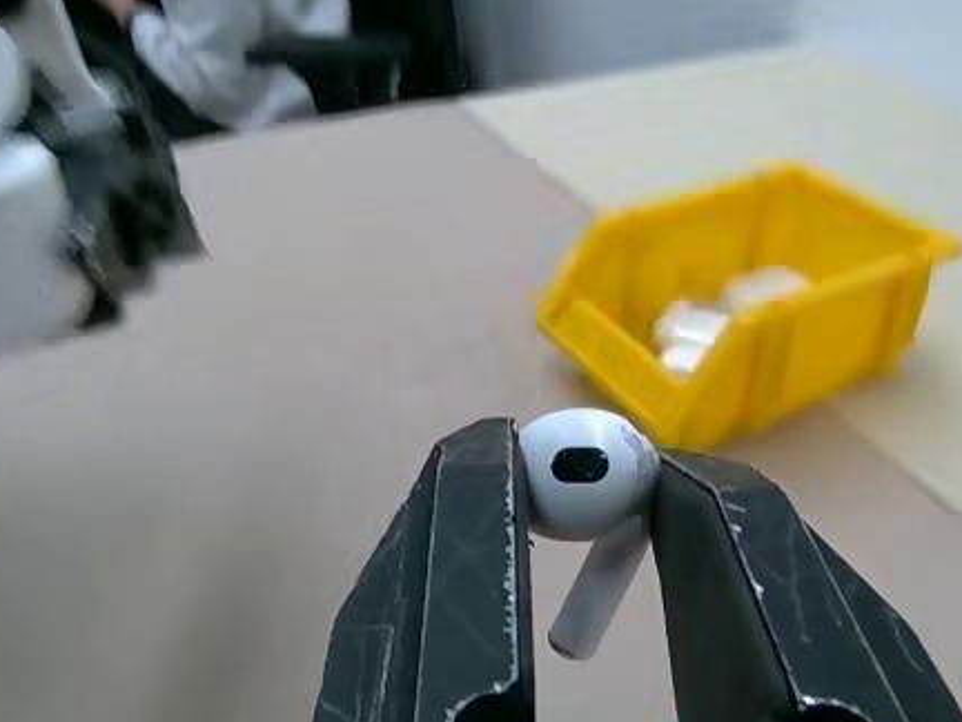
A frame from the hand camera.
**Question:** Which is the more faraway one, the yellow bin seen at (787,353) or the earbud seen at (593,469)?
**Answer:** The yellow bin is further away.

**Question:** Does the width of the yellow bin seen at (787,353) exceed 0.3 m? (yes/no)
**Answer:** no

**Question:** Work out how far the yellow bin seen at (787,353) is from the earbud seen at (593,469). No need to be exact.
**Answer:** About 12 in.

